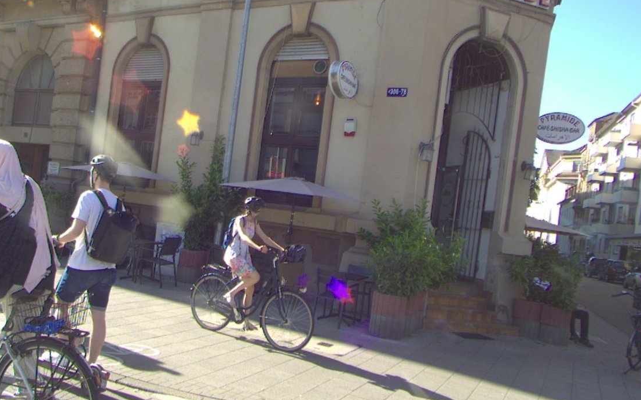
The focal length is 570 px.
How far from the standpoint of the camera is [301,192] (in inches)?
378

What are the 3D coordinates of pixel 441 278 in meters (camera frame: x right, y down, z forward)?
(1.91, 1.22, 9.54)

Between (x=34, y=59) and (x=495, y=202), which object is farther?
(x=34, y=59)

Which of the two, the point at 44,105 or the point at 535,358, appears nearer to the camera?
the point at 535,358

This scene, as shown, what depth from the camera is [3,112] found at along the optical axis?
14902mm

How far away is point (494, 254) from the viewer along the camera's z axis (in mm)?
10937

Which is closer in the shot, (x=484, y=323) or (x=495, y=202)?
(x=484, y=323)

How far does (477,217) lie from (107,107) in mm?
8610

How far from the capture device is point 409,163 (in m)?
10.1

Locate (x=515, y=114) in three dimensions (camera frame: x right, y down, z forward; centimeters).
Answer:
(349, -149, 1103)

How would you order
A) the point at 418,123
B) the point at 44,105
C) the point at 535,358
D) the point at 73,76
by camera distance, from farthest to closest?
the point at 44,105, the point at 73,76, the point at 418,123, the point at 535,358

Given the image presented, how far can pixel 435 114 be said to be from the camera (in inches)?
405

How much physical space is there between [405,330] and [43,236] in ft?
20.9

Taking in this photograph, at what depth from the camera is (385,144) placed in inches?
405

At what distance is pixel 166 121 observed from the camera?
12429 millimetres

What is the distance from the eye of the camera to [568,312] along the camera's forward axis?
10262 millimetres

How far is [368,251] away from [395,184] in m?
1.20

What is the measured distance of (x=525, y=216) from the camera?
11153 millimetres

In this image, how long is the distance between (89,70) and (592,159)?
75.4 m

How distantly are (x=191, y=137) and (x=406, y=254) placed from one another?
18.3 feet

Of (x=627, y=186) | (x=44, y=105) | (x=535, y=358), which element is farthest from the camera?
(x=627, y=186)

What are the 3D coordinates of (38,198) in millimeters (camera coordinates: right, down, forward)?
(-1638, -12, 3140)

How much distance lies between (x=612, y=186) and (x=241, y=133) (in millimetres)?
60258
